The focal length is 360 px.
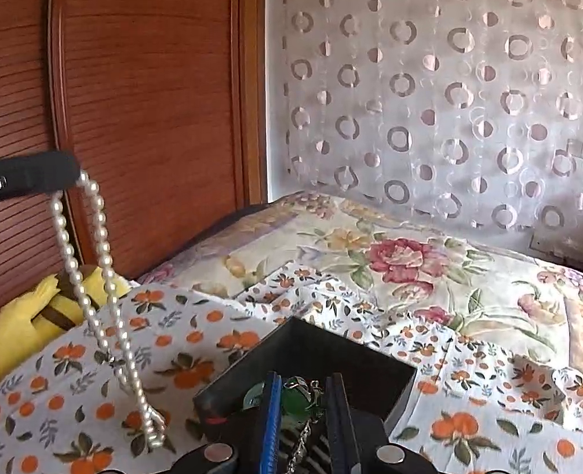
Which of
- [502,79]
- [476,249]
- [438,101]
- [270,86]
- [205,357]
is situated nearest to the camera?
[205,357]

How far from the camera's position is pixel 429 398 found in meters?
0.29

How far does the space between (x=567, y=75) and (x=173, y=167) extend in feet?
6.24

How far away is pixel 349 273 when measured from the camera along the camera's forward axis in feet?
3.42

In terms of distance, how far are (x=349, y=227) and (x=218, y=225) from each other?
0.48 m

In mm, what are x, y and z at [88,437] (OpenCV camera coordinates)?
(-191, 174, 251)

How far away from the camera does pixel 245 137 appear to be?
1393 millimetres

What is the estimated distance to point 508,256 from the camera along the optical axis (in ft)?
3.65

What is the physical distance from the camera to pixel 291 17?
6.519ft

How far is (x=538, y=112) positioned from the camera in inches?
57.84

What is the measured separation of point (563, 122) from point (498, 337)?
56.10 inches

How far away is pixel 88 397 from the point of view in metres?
0.30

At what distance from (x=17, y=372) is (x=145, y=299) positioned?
0.21 meters

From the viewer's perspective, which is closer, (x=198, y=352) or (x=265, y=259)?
(x=198, y=352)

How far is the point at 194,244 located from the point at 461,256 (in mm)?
888

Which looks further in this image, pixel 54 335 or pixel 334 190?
pixel 334 190

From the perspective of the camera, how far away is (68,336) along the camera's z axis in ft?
1.26

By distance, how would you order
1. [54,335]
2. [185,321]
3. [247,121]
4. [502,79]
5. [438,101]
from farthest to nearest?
[438,101] > [502,79] > [247,121] > [54,335] > [185,321]

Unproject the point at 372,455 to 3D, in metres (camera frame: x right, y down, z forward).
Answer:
(0.019, 0.050, 0.070)

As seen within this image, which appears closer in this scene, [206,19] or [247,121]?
[206,19]

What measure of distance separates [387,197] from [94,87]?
1.74 metres

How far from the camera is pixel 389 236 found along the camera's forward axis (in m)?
1.26

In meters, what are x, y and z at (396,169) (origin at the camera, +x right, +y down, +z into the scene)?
(0.613, -0.413, 2.032)
